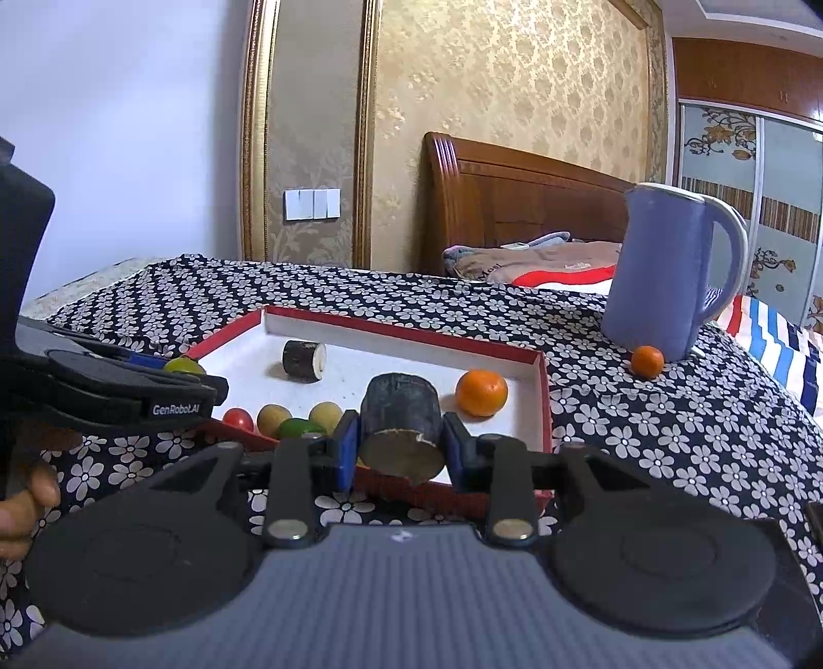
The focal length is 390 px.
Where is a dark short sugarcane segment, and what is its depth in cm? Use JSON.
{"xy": [401, 427], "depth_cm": 12.1}
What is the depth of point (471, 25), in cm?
118.0
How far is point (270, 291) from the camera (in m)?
0.614
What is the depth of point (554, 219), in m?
1.607
